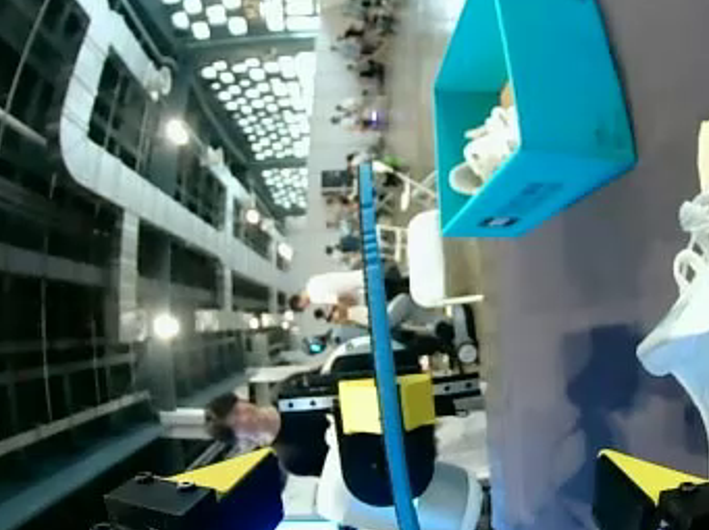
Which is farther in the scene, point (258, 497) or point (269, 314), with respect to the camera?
point (269, 314)

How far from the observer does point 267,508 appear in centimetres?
9.9

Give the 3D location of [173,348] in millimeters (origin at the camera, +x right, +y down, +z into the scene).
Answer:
(-3303, 1406, 7324)

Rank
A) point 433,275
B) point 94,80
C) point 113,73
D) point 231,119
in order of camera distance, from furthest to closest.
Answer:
point 231,119
point 113,73
point 94,80
point 433,275

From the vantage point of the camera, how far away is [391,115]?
22.464 feet

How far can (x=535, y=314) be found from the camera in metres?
0.660

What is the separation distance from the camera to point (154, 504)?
0.068m

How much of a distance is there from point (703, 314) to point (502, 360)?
2.327 ft

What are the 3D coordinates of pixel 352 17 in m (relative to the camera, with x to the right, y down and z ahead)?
(-0.216, -4.297, 6.780)

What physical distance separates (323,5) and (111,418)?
729.5 centimetres

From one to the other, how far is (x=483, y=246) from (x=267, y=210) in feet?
24.842

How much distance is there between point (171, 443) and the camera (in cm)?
675.9

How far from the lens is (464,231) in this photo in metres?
0.690

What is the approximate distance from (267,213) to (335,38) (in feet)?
11.233

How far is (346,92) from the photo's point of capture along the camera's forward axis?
726.5cm

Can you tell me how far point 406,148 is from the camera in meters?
5.992

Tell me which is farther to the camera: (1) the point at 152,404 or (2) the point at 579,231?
(1) the point at 152,404

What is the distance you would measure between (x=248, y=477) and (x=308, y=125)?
26.244 feet

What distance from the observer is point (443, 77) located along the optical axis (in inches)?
28.85

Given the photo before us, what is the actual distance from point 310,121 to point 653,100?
7578mm

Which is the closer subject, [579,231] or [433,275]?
[579,231]

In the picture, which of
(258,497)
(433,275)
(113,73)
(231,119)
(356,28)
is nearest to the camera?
(258,497)

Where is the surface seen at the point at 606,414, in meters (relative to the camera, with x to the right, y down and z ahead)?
(0.295, 0.179, 0.437)
